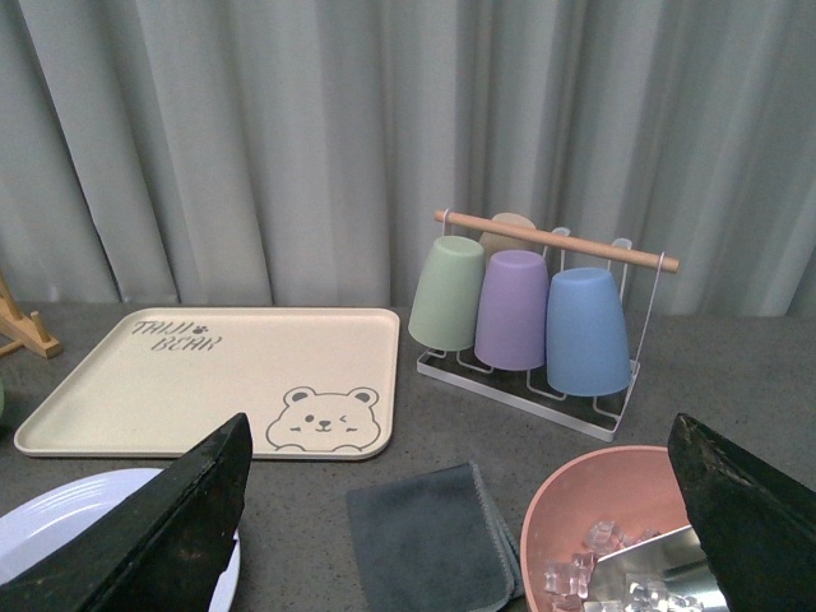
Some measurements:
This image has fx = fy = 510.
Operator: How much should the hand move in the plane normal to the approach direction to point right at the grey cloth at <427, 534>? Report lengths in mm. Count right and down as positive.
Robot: [6, 287]
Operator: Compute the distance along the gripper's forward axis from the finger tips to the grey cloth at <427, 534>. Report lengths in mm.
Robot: 185
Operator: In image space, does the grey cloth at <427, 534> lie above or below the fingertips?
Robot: below
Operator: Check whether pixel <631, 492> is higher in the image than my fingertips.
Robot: no
